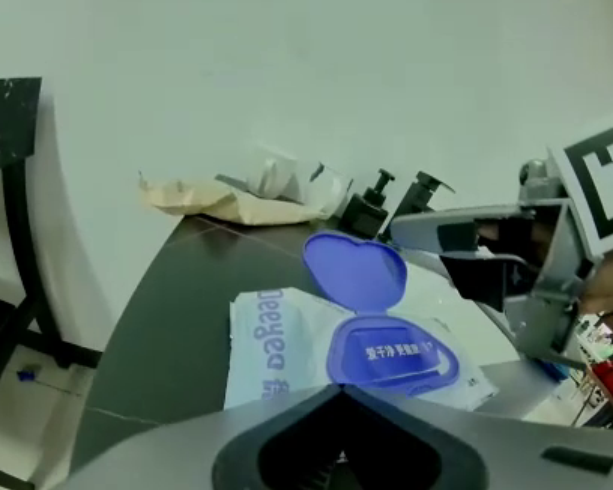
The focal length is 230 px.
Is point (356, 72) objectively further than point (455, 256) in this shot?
Yes

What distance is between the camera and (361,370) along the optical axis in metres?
0.116

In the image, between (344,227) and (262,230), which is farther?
(344,227)

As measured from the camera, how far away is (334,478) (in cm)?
8.2

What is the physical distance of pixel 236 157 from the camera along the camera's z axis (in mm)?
412

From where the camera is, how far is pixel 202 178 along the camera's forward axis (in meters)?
0.416

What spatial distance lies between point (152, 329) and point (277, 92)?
1.333 feet

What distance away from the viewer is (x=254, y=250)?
23.7 cm

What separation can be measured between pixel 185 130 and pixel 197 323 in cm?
37.7

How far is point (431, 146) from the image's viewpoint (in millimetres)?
459

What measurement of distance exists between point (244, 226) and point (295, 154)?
22.2 cm

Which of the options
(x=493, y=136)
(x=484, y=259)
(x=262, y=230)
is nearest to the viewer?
(x=484, y=259)

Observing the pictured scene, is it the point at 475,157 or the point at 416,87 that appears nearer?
the point at 416,87

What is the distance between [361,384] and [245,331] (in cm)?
7.2

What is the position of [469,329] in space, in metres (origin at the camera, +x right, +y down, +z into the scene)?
(0.287, 0.145, 0.319)

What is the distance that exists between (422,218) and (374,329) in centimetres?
8.6

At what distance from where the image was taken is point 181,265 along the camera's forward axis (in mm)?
171

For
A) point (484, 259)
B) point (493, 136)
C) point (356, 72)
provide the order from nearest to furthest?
point (484, 259) < point (356, 72) < point (493, 136)

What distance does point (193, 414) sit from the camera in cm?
8.5

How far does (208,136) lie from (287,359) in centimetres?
41.0

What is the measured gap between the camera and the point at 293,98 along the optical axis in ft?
1.245

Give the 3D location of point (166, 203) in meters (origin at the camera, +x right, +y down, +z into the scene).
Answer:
(-0.137, -0.042, 0.208)

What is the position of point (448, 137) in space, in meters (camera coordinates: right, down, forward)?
(0.322, -0.263, 0.453)
